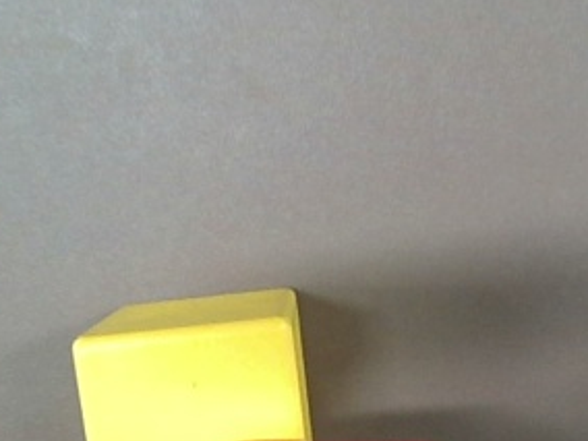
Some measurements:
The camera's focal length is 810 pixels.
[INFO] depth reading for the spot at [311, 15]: 22cm.
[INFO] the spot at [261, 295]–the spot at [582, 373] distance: 10cm.
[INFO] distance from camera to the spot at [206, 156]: 23cm.
